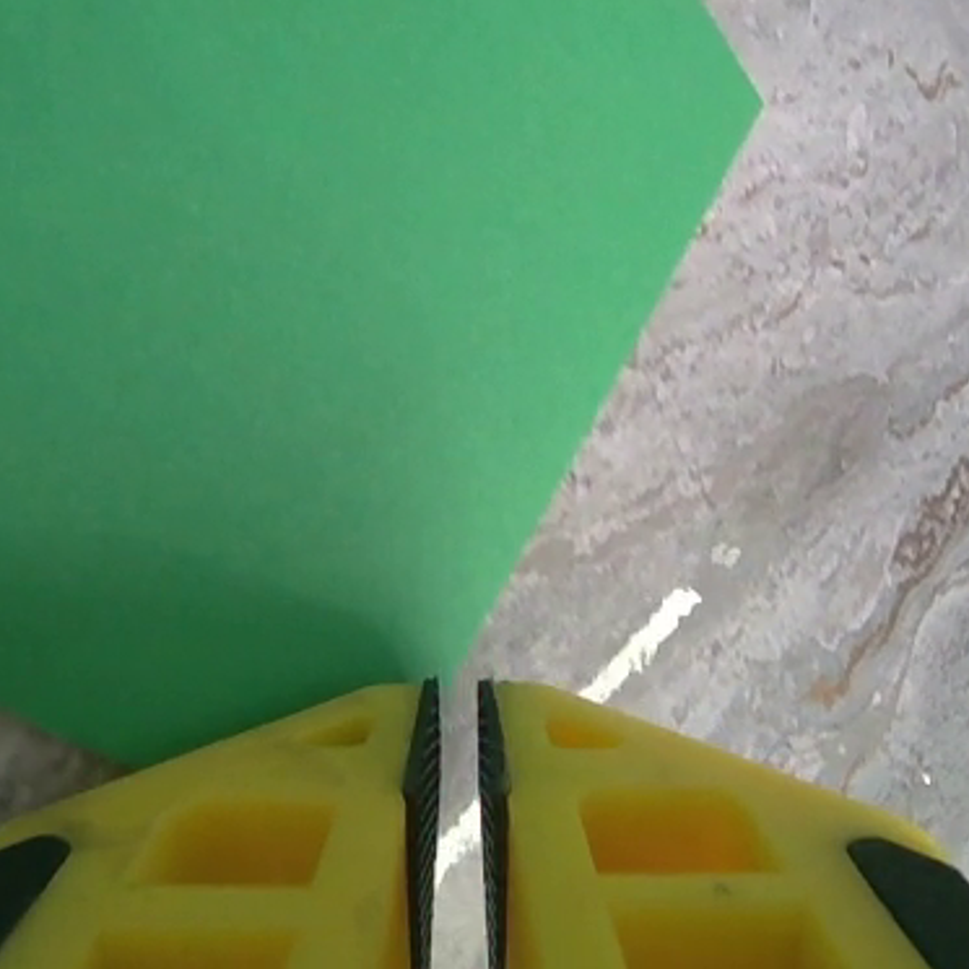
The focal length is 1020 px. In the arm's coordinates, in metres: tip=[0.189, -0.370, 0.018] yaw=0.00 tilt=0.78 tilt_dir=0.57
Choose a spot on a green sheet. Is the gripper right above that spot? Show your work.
Green sheet: pixel (162, 157)
Going straight down, the gripper lands at: (421, 719)
Offset right in the image ≈ -0.026 m
Offset up in the image ≈ 0.051 m
Image right, in the arm's axes = (cos(yaw), sin(yaw)) = (cos(0.00), sin(0.00)) = (1.000, 0.000)
Image up, in the arm's axes = (-sin(yaw), cos(yaw)) = (0.000, 1.000)
Move = offset right * image right + offset up * image up = -0.026 * (1.000, 0.000) + 0.051 * (0.000, 1.000) = (-0.026, 0.051) m
Target = tip + move = (0.189, -0.370) + (-0.026, 0.051) = (0.163, -0.319) m
Length of the move = sqrt((-0.026)^2 + 0.051^2) = 0.057 m
Lined up (within 0.02 m)? 0.057 >= 0.02, so no
